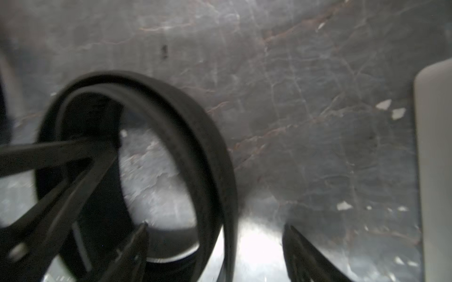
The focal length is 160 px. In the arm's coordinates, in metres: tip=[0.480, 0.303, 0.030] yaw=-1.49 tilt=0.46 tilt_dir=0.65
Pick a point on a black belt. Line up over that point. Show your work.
Black belt: pixel (83, 114)
Going straight down, the gripper lands at: (225, 219)
Gap right in the image ≈ -0.088 m
Gap up in the image ≈ 0.066 m
Image right, in the arm's axes = (cos(yaw), sin(yaw)) = (cos(-1.49), sin(-1.49)) = (0.081, -0.997)
Image up, in the arm's axes = (-sin(yaw), cos(yaw)) = (0.997, 0.081)
Move = gap right · image right + gap up · image up = -0.088 · (0.081, -0.997) + 0.066 · (0.997, 0.081) = (0.059, 0.093) m
Target = tip + move = (0.480, 0.303) + (0.059, 0.093) = (0.539, 0.396) m
Distance to move = √(0.059² + 0.093²) = 0.110 m
Lined up before moving (within 0.02 m)? 0.110 ≥ 0.02, so no
